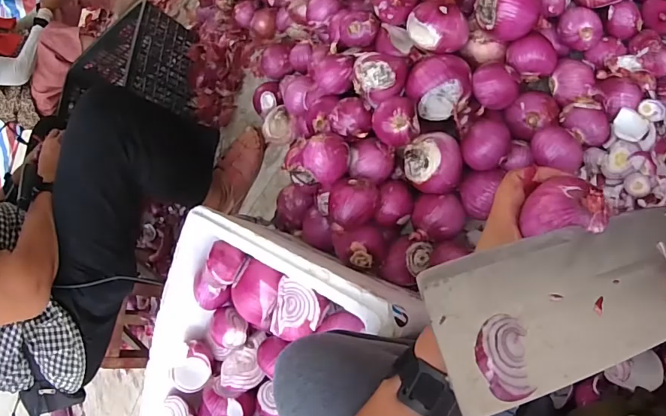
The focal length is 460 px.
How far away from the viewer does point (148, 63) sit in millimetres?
1107

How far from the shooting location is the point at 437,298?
0.240 meters

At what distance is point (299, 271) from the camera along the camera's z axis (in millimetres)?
604

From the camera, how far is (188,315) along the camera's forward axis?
77.6cm

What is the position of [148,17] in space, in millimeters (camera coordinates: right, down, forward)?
(-524, -486, 1088)

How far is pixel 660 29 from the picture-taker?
1.926ft

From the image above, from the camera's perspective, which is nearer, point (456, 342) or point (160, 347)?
point (456, 342)

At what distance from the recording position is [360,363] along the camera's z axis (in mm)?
386

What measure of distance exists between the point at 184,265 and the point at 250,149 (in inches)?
15.09

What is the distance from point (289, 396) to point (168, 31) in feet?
3.589

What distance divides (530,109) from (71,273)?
79.7cm

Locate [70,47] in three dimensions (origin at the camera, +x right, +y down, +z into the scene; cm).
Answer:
(-88.6, -49.4, 124.7)

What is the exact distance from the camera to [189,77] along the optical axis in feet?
4.018

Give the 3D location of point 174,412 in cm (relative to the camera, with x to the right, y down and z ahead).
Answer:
(-31.2, 35.2, 75.1)

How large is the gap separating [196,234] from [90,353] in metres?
0.315

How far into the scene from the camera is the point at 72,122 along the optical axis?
0.684 metres

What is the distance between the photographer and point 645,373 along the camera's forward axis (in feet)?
1.630

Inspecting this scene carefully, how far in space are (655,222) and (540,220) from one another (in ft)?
0.281

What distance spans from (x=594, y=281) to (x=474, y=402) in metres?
0.105
